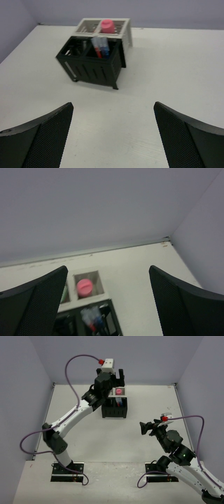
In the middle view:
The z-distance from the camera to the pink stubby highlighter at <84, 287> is 0.362 m.
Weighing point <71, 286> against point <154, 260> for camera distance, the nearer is point <71, 286>.
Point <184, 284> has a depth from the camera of 0.096 m.
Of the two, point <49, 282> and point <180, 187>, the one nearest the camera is point <49, 282>.
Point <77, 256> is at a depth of 0.595 m.
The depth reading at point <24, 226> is 0.441 m.
